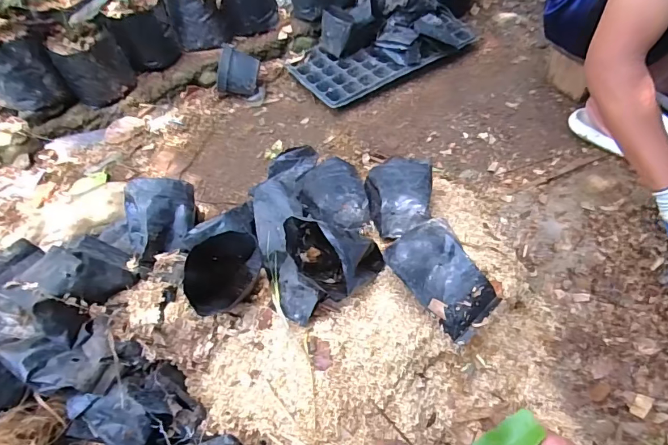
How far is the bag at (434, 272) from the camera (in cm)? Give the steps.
Opposite edges: (405, 232), (482, 321)
True size ≈ 17.0 cm
Size in pixels = √((482 − 405)² + (321 − 232)²) = 118 px
Focal length ≈ 430 px
Distance = focal length × true size / size in pixels = 430 × 17.0 / 118 = 61.9 cm
